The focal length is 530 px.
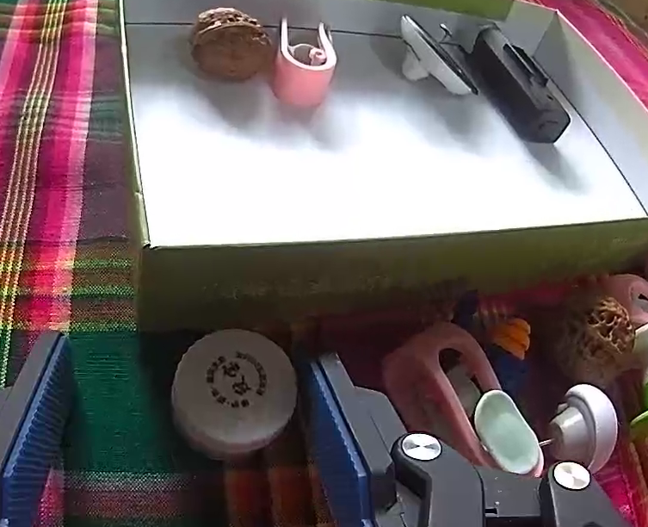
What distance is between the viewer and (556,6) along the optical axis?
1.260 feet

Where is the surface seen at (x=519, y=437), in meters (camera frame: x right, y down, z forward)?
(0.050, 0.043, 0.121)

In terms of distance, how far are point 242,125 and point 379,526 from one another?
0.14m

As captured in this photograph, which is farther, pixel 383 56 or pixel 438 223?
pixel 383 56

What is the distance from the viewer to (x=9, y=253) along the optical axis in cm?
12.7

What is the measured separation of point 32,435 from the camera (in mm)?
81

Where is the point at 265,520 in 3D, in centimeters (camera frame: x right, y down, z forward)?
(-1.0, 6.0, 11.3)

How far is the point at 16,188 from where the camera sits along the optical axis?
0.455ft

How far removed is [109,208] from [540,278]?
0.454 feet

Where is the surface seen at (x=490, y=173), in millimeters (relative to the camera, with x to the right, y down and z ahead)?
(69, -34, 207)

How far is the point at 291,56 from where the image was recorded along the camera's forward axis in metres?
0.19

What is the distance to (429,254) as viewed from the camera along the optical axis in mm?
130

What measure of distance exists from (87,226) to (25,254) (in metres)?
0.02

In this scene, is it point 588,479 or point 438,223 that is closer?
point 588,479

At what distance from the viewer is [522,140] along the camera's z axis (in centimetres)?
22.9

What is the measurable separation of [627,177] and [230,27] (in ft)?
0.68

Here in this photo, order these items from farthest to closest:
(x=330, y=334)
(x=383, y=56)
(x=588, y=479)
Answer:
(x=383, y=56)
(x=330, y=334)
(x=588, y=479)

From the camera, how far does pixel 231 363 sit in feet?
0.37

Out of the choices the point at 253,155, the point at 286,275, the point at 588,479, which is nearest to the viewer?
the point at 588,479

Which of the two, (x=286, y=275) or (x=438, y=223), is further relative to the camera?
(x=438, y=223)

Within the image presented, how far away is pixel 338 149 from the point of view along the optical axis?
0.19 metres

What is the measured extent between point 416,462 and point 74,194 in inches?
4.73

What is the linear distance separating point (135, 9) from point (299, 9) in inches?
2.85
